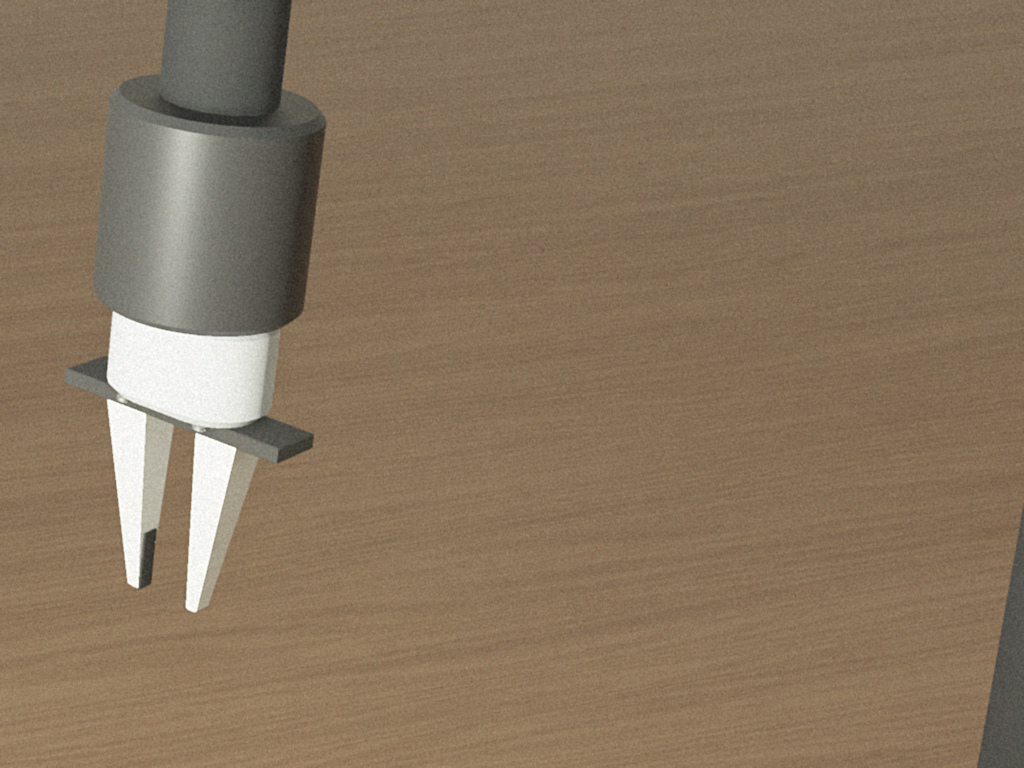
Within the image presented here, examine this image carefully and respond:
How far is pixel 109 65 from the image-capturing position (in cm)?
219.6

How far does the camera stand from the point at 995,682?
0.93 m

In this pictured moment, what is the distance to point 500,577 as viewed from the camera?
1.37 meters

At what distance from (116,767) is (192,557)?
417mm

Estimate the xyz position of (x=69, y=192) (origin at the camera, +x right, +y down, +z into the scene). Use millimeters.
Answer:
(-372, -161, 1912)

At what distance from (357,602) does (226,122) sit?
633 millimetres

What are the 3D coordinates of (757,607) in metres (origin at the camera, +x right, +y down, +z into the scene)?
(0.144, 0.131, 1.334)

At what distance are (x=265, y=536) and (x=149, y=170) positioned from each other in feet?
2.24

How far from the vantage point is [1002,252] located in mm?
1780

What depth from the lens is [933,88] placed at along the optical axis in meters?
2.11

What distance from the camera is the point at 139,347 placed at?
792mm

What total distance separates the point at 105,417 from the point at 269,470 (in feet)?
0.46

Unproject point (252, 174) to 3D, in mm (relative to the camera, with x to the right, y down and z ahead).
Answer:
(-86, -69, 750)

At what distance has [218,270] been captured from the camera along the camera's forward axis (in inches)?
29.86

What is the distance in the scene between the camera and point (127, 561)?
84.0cm

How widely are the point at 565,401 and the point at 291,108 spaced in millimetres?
804

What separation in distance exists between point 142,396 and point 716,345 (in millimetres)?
889

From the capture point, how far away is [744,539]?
1.40 m
